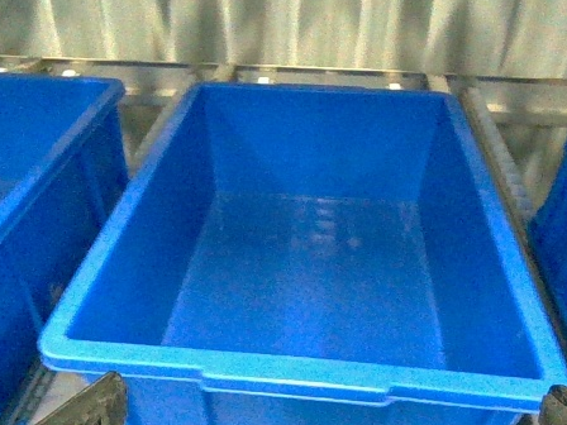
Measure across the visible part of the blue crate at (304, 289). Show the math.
Actual span ≈ 35.5 cm
Edges: (85, 261), (537, 297)
Apparent span = √((537 − 85)² + (297 − 261)²) = 453 px
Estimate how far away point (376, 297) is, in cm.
61.7
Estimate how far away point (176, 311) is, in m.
0.593
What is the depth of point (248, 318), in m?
0.590
